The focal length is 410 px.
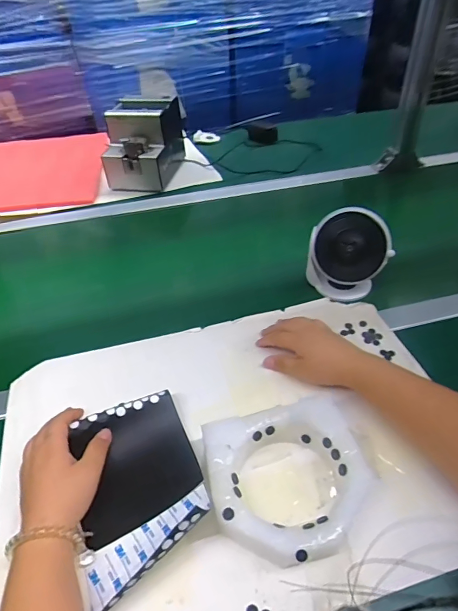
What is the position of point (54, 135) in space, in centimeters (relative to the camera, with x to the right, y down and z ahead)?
(-48.9, -47.7, 115.9)

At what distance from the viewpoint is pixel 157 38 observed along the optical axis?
108.8 centimetres

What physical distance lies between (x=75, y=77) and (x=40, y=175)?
0.312 m

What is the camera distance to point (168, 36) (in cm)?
108.6

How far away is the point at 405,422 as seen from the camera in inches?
16.46

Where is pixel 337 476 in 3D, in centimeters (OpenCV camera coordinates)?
(10.3, 16.3, 39.5)

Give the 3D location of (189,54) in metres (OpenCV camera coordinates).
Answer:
(-0.108, -0.681, 1.122)

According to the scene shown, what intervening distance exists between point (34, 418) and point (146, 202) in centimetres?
53.6

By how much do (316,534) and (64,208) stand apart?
2.497ft

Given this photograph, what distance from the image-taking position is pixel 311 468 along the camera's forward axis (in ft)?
1.380

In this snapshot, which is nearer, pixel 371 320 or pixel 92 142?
pixel 371 320

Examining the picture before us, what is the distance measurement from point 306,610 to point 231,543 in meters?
0.078

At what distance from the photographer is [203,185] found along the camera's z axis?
0.908m

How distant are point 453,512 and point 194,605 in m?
0.243

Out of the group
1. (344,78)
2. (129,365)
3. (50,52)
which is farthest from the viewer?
(344,78)

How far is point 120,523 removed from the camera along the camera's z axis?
1.281ft

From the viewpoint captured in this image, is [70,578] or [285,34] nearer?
[70,578]

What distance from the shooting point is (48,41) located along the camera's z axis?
102.6cm

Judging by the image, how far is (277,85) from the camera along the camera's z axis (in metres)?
1.264

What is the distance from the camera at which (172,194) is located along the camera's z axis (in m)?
0.889

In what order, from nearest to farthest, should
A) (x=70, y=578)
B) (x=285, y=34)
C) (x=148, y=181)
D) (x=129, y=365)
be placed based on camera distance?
(x=70, y=578)
(x=129, y=365)
(x=148, y=181)
(x=285, y=34)

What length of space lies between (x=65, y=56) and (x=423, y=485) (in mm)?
1204

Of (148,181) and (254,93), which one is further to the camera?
(254,93)
